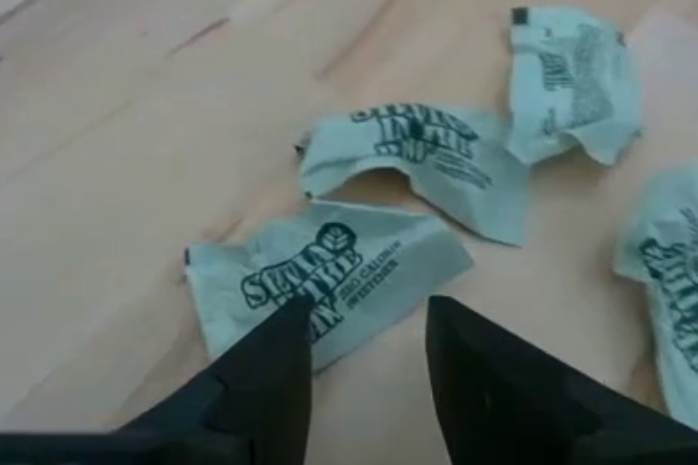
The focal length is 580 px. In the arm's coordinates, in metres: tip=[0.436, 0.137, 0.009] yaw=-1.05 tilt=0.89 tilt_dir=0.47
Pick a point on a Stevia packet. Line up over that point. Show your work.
Stevia packet: at (325, 282)
Going straight down, the gripper lands at: (369, 336)
Error right in the picture ~ -0.009 m
Error up in the picture ~ 0.011 m
Picture right, in the arm's axes = (cos(yaw), sin(yaw)) = (cos(-1.05), sin(-1.05)) = (0.498, -0.867)
Picture up, in the arm's axes = (-sin(yaw), cos(yaw)) = (0.867, 0.498)
Move = error right * picture right + error up * picture up = -0.009 * (0.498, -0.867) + 0.011 * (0.867, 0.498) = (0.005, 0.013) m
Goal = tip + move = (0.436, 0.137) + (0.005, 0.013) = (0.441, 0.150) m
Distance to move = sqrt(0.005**2 + 0.013**2) = 0.014 m
Lined up before moving (within 0.02 m)? 0.014 < 0.02, so yes
